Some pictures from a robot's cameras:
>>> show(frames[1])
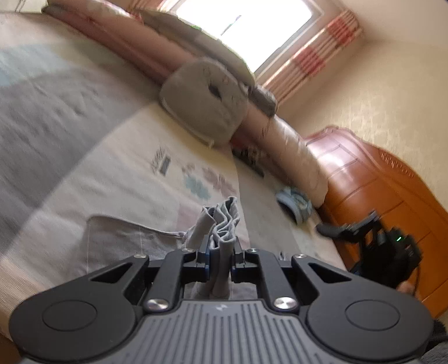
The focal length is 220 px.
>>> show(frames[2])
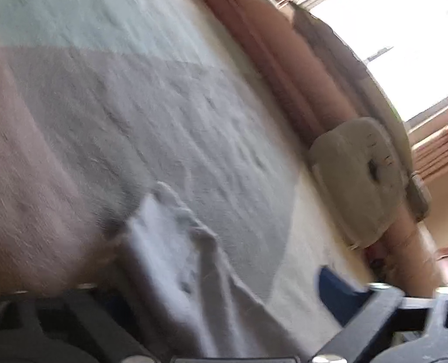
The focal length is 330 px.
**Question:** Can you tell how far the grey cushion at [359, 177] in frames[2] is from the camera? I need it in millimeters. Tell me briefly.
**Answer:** About 741 millimeters from the camera.

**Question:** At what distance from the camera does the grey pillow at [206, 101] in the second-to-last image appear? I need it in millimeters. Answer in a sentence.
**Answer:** That's 696 millimeters.

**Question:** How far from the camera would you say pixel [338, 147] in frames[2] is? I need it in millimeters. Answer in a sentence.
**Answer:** Pixel [338, 147] in frames[2] sits about 731 millimeters away.

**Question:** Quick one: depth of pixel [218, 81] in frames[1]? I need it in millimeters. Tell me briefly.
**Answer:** About 760 millimeters.

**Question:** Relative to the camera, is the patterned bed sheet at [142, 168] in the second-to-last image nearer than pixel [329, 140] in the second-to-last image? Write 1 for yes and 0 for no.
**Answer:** 1

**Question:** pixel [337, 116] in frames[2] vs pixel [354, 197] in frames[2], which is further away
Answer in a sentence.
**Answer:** Pixel [337, 116] in frames[2] lies farther out.

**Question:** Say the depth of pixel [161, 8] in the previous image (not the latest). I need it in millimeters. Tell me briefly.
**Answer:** Looks like 1800 millimeters.

